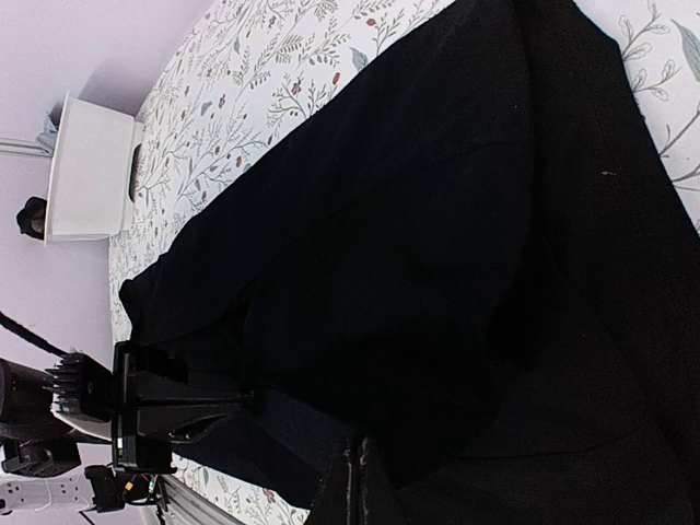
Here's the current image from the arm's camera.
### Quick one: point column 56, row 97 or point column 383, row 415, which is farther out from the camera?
point column 56, row 97

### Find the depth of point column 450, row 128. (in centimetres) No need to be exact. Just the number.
17

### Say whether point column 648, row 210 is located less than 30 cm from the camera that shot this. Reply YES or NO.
YES

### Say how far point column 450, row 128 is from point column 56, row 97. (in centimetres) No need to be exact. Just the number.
83

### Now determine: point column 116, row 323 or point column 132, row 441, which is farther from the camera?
point column 116, row 323

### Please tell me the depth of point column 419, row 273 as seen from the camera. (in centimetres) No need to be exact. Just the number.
18

